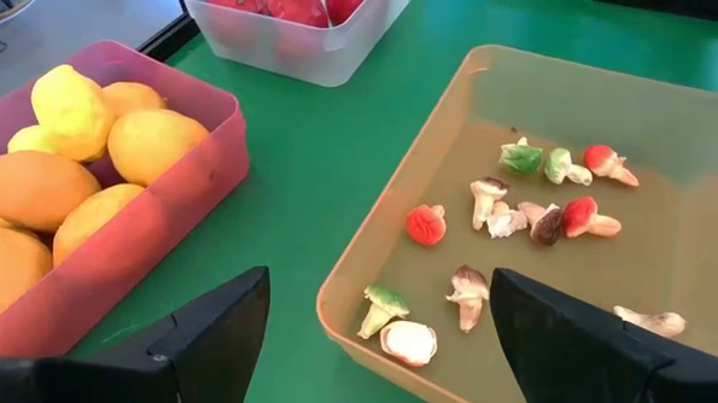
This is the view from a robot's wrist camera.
Q: If the tan tray at (x=575, y=106) must end up exactly halfway across the photo, which way does it travel, right or left? Answer in JSON.
A: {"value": "left"}
Q: Would a small leftward shift of the gripper, as seen by the wrist camera, take it away from or toward the red-capped mushroom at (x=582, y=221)? Answer in JSON.
A: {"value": "away from"}
Q: To line up the gripper with the red-capped mushroom, which way, right or left, should the red-capped mushroom be moved in the camera's view? Answer in JSON.
A: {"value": "left"}
